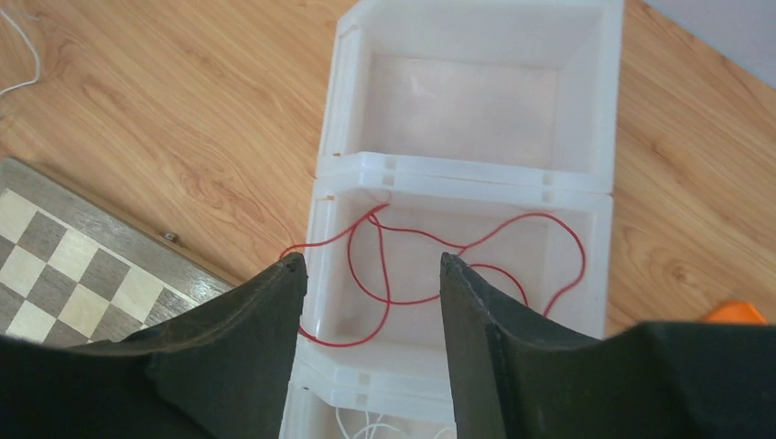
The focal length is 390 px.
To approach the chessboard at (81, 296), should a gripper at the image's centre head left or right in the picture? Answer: Left.
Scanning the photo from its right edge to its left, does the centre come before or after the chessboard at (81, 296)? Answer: Before.
